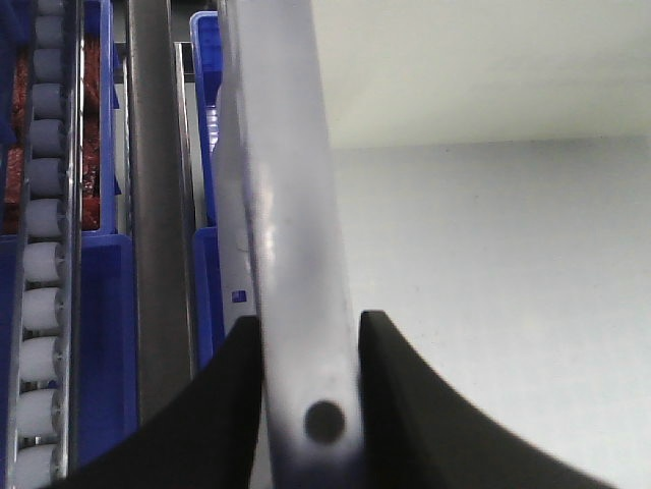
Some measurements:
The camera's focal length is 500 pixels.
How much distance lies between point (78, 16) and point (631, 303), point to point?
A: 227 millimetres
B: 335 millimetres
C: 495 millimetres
C
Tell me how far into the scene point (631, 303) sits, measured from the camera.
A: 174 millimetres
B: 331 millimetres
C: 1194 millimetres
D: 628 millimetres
B
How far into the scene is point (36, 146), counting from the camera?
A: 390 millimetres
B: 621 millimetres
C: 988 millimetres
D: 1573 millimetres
A
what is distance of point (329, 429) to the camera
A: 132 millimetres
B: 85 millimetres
B
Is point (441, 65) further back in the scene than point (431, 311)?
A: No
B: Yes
A
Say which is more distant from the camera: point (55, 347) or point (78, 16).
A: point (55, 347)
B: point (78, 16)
B
